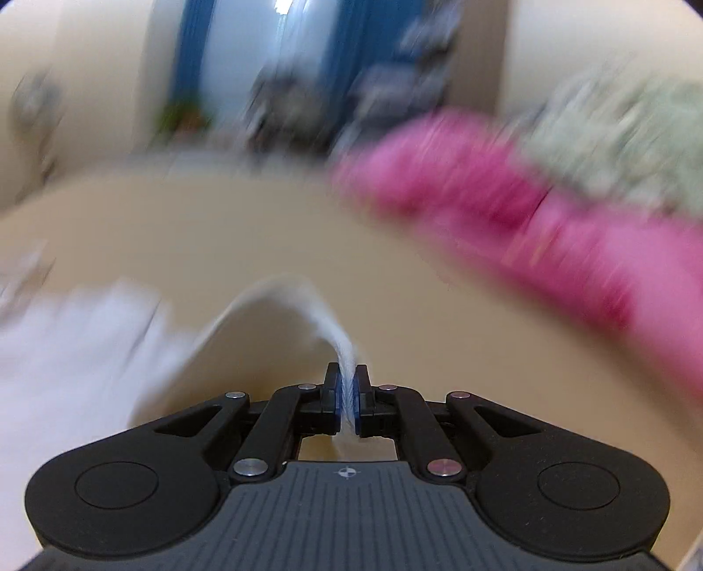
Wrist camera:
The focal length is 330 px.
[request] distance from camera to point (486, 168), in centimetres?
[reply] 74.2
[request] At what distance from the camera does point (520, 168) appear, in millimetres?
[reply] 717
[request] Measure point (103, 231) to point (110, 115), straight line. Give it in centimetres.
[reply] 160.0
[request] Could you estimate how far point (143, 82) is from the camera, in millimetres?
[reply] 1398
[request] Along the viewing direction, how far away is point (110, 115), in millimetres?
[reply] 1357
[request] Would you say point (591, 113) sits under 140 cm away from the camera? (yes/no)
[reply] Yes
